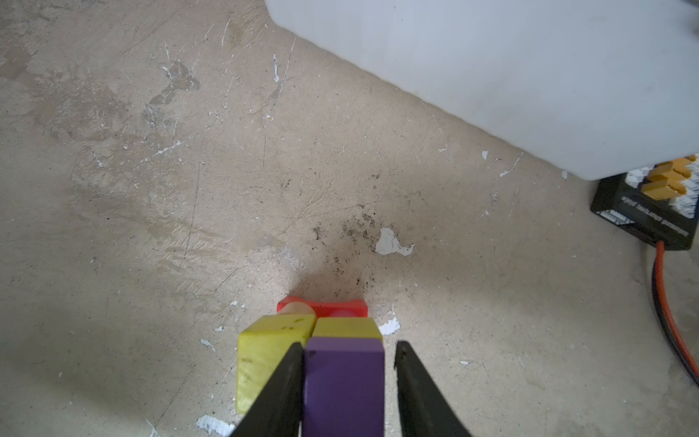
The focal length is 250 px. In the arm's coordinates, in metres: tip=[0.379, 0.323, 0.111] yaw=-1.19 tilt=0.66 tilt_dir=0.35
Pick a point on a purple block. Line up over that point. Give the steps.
Purple block: pixel (344, 377)
Going straight down, the gripper lands at: (346, 356)
Error right in the image ≈ -0.001 m
Error up in the image ≈ -0.003 m
Image right, in the arm's axes = (cos(yaw), sin(yaw)) = (cos(-1.19), sin(-1.19)) = (0.372, -0.928)
Image up, in the arm's axes = (-sin(yaw), cos(yaw)) = (0.928, 0.372)
Move = error right × image right + error up × image up = -0.001 × (0.372, -0.928) + (-0.003) × (0.928, 0.372) = (-0.003, 0.000) m
Target = tip + move = (0.379, 0.323) + (-0.003, 0.000) = (0.376, 0.323) m
Distance to move = √((-0.003)² + 0.000²) = 0.003 m
Lined up before the move (within 0.02 m)? 0.003 < 0.02, so yes
